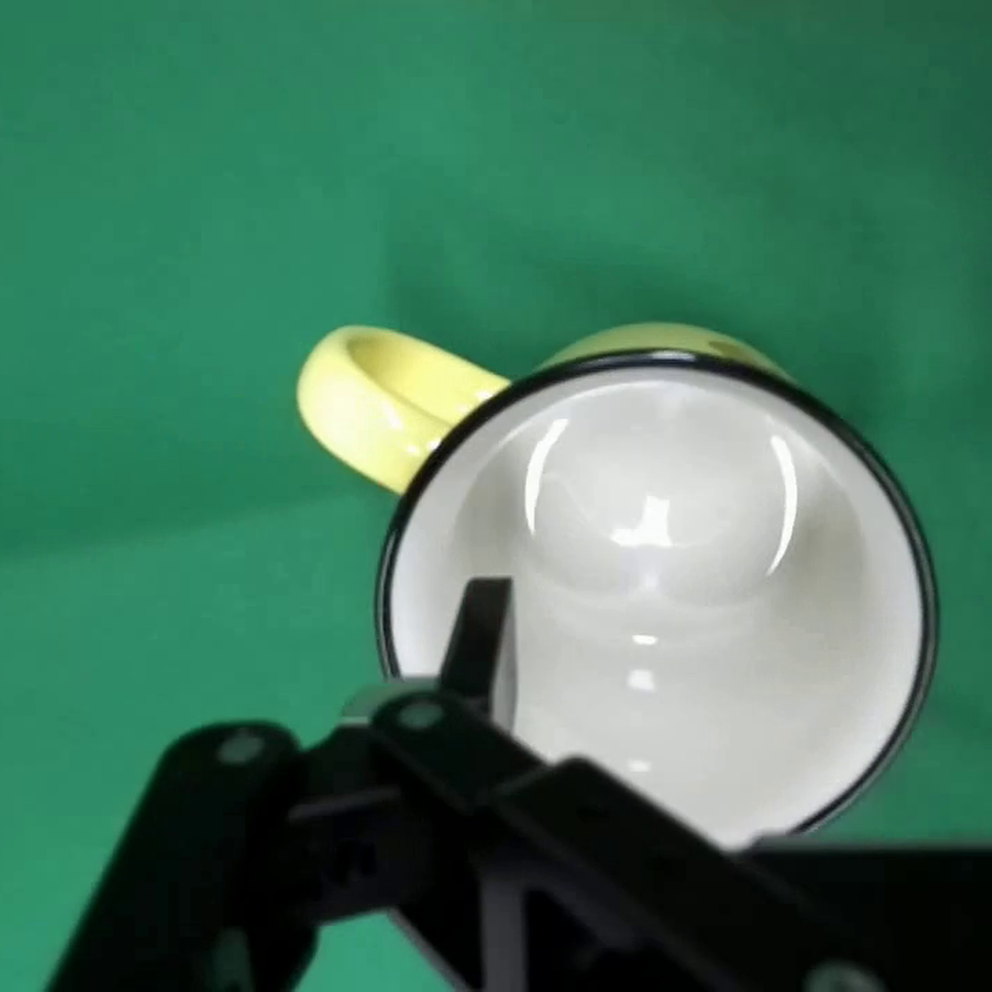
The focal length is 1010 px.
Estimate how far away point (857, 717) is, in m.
0.188
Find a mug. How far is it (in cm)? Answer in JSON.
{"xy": [644, 480], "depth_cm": 23.8}
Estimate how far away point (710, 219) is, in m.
0.236
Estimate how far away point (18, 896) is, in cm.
30.9
